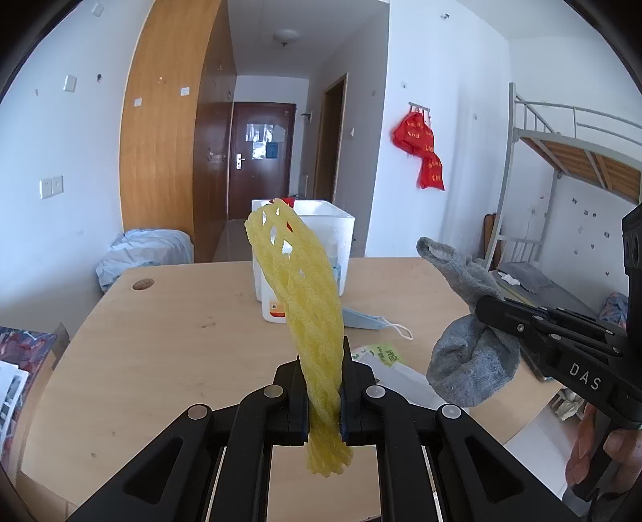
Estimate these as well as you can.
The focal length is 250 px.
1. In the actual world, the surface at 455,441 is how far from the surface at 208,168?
8 ft.
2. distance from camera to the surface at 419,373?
1 ft.
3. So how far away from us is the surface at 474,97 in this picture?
5 ft.
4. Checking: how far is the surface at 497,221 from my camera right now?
4 ft.
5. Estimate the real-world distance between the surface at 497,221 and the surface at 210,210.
8 ft.
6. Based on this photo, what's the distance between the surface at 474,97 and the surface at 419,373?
8 ft.
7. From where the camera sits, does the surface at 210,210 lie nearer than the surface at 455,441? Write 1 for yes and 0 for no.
0
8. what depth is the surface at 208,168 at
6 ft.
